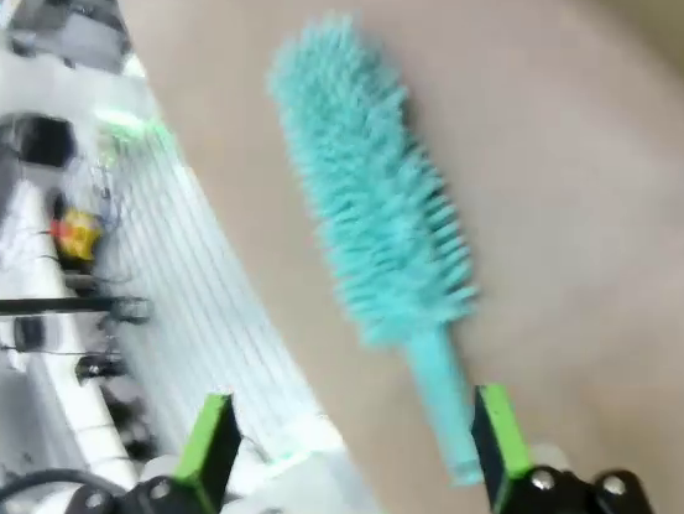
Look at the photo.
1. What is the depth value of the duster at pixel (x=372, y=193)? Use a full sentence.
Measured from the camera, the duster at pixel (x=372, y=193) is 13.7 in away.
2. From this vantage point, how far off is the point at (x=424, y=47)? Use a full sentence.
The range from the camera to the point at (x=424, y=47) is 14.8 in.
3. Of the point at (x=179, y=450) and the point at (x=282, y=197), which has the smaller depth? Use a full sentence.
Looking at the point at (x=179, y=450) and the point at (x=282, y=197), what sits nearer the lens is the point at (x=282, y=197).
